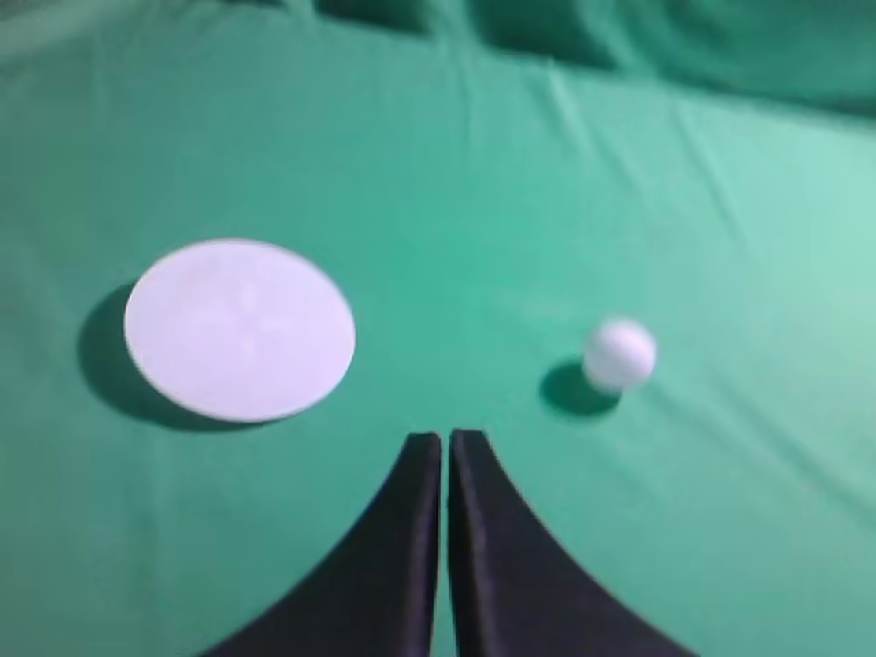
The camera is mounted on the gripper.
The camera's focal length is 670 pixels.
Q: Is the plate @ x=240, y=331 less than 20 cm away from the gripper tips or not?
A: No
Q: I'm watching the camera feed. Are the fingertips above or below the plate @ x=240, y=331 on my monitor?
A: Below
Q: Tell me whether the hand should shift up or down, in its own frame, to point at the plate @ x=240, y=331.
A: Down
